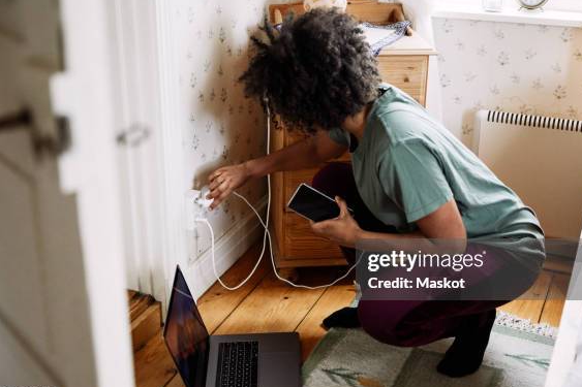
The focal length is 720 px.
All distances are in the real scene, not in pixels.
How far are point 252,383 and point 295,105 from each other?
0.67 m

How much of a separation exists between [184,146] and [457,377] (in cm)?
91

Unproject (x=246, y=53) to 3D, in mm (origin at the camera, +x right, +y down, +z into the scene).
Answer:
(-134, -425, 2181)

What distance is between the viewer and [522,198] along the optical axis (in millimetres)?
2396

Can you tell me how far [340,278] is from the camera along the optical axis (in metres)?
2.22

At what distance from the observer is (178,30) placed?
177 cm

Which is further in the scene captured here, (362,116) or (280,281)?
(280,281)

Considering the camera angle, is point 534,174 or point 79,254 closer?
point 79,254

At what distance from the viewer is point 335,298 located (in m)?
2.13

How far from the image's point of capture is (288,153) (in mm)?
1952

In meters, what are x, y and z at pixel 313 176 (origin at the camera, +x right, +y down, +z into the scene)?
(0.06, -0.05, 2.05)

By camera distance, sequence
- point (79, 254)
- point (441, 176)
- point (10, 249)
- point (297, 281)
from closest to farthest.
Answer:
point (79, 254) < point (10, 249) < point (441, 176) < point (297, 281)

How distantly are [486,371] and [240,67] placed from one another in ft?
3.62

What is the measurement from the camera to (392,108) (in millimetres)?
1583

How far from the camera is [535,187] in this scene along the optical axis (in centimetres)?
235

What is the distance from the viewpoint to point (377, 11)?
2.34m

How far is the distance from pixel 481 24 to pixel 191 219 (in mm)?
1140

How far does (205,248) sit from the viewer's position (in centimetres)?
211

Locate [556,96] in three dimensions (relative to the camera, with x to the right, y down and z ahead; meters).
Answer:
(0.85, -0.31, 2.29)

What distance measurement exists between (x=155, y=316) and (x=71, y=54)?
150 centimetres

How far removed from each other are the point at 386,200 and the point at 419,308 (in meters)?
0.26

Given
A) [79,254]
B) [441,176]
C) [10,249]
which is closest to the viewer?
[79,254]
